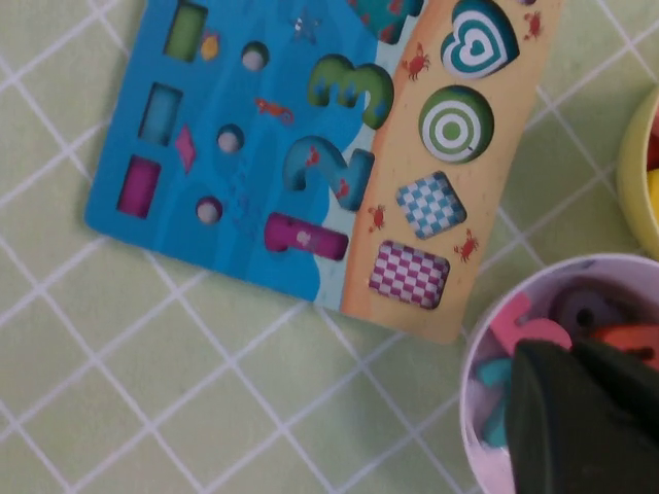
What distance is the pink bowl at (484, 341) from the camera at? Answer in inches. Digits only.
11.6

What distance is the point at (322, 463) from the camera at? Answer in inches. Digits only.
12.4

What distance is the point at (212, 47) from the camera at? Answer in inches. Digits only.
11.8

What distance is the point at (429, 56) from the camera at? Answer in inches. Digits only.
11.8

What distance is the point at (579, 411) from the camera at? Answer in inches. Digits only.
3.3

